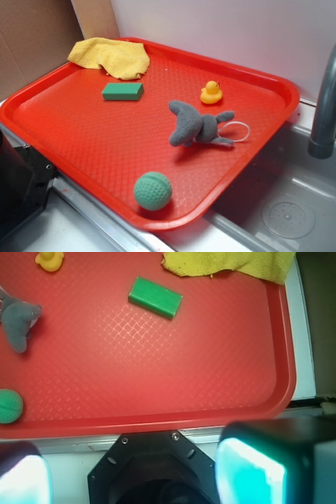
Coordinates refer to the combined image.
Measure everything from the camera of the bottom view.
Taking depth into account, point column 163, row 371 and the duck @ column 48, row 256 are 19.7 centimeters apart.
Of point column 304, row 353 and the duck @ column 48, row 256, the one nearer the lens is the duck @ column 48, row 256.
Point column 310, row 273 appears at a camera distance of 30.7 centimeters.
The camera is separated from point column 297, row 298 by 32.4 centimeters.
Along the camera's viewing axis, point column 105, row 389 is 27.3 centimeters out.
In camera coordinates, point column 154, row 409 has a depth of 28.2 centimeters.
